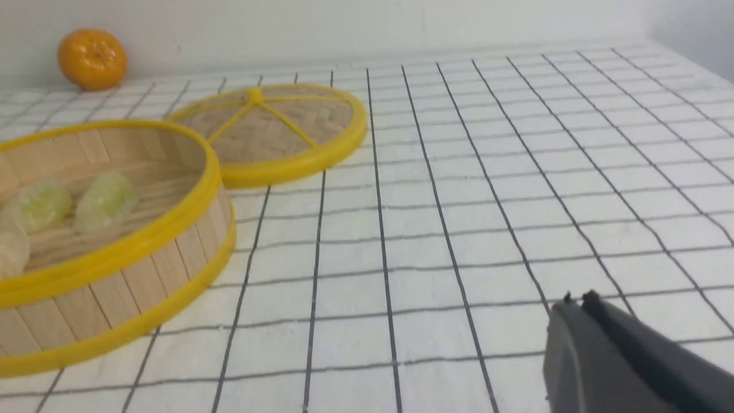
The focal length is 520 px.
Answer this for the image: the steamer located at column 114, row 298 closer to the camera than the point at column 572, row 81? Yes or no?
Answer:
yes
